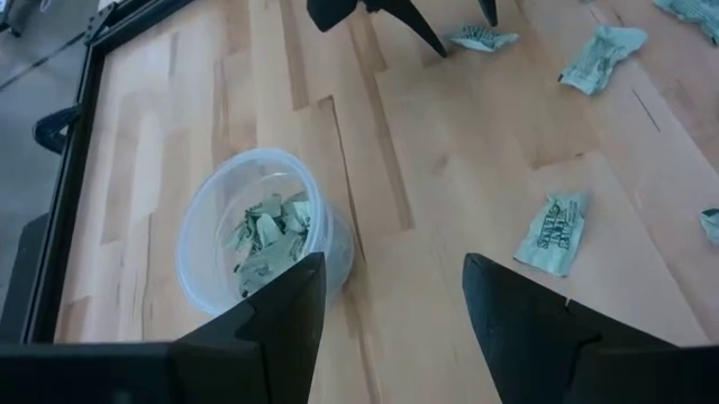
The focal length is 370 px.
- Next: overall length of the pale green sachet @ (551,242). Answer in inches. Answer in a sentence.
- At its longest, the pale green sachet @ (551,242) measures roughly 2.1 inches.
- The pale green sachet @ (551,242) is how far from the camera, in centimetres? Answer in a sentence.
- The distance from the camera to the pale green sachet @ (551,242) is 22.3 centimetres.
